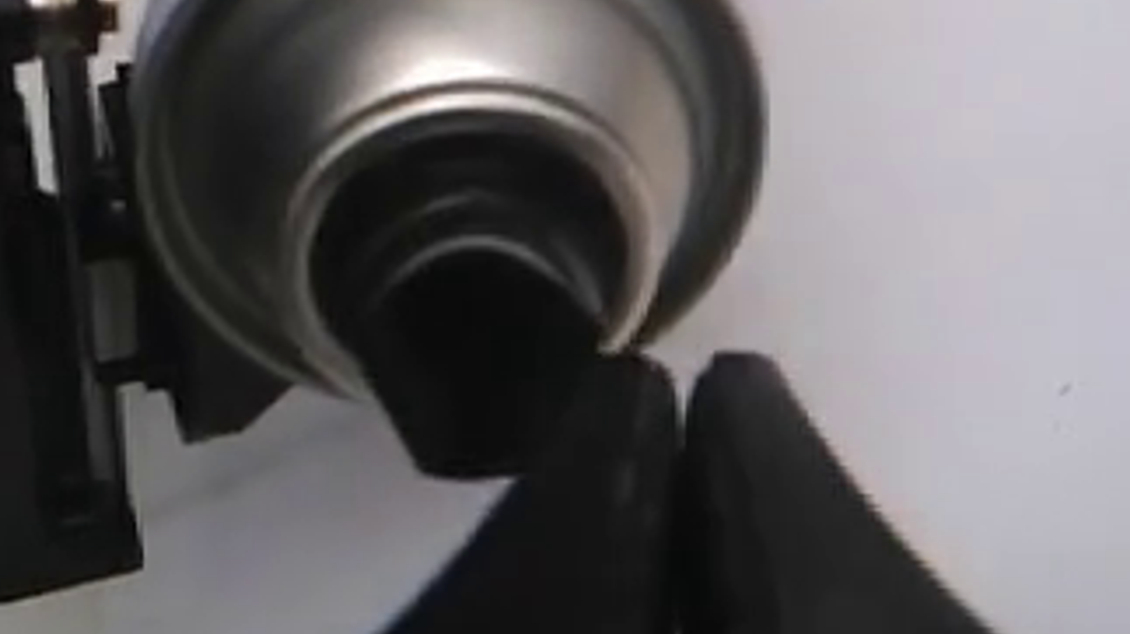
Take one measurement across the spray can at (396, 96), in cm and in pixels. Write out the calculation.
Real size ~ 5.7 cm
Opposite edges: (137, 139), (748, 38)
Size in pixels = sqrt((748 - 137)**2 + (139 - 38)**2) = 619 px
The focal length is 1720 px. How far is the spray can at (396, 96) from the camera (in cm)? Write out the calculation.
Depth = focal length * real size / size in pixels = 1720 * 5.7 / 619 = 15.8 cm
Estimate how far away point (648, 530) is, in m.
0.091
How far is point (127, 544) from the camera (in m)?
0.243
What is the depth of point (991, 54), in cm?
31.0
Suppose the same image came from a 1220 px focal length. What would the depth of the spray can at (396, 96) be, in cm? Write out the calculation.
Depth = focal length * real size / size in pixels = 1220 * 5.7 / 619 = 11.2 cm
